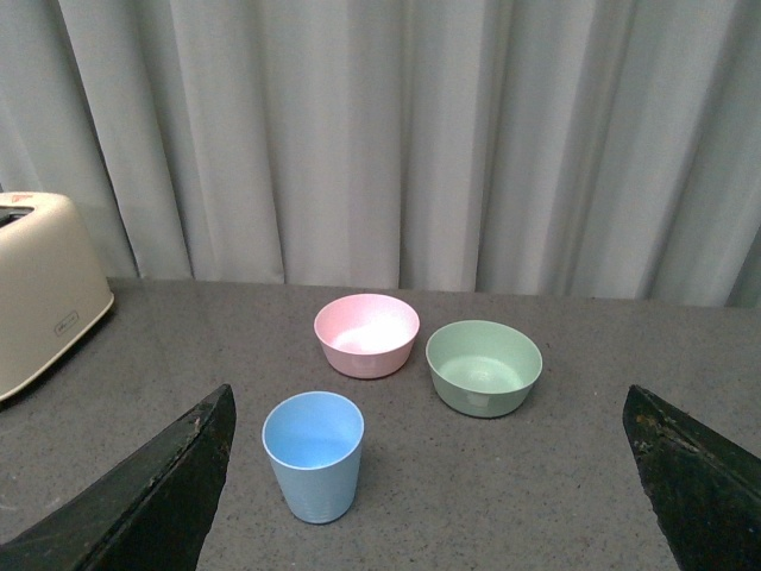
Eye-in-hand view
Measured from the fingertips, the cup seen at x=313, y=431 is 329 millimeters away.
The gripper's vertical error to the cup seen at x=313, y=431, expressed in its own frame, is 239 millimeters down.
